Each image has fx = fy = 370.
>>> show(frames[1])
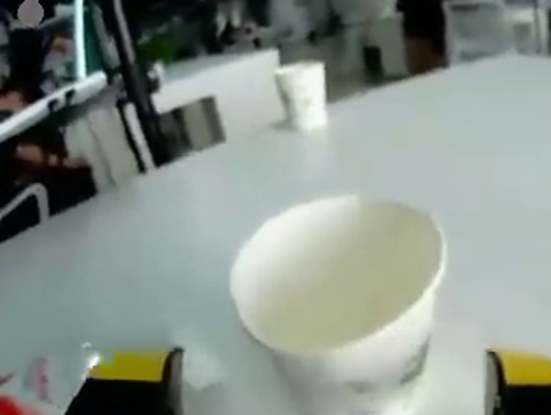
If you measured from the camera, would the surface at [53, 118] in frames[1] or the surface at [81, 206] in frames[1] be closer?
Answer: The surface at [53, 118] in frames[1]
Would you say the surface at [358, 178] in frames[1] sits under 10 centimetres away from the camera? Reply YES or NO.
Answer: NO
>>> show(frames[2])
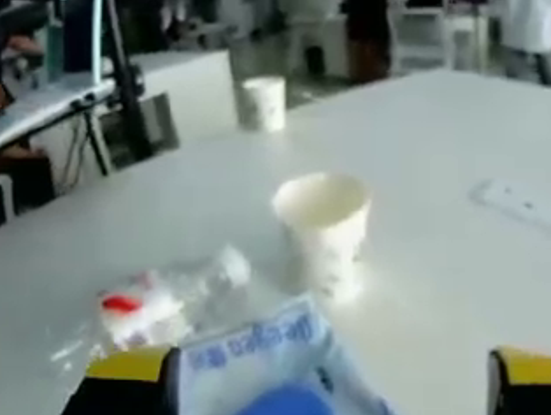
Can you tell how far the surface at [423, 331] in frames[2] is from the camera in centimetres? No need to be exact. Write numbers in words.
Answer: Twenty-three centimetres
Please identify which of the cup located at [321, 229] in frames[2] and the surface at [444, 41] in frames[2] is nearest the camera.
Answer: The cup located at [321, 229] in frames[2]
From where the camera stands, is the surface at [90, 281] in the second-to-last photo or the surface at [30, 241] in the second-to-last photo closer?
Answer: The surface at [90, 281] in the second-to-last photo
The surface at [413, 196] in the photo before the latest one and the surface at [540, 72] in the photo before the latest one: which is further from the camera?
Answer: The surface at [540, 72] in the photo before the latest one
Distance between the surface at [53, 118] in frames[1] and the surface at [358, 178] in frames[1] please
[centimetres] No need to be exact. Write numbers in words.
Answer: Thirty-seven centimetres
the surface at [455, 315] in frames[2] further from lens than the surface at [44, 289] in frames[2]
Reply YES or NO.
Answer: NO
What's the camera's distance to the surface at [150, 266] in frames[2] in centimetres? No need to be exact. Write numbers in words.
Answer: Thirty-five centimetres
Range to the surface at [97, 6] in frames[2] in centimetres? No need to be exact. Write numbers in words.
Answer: Forty-two centimetres
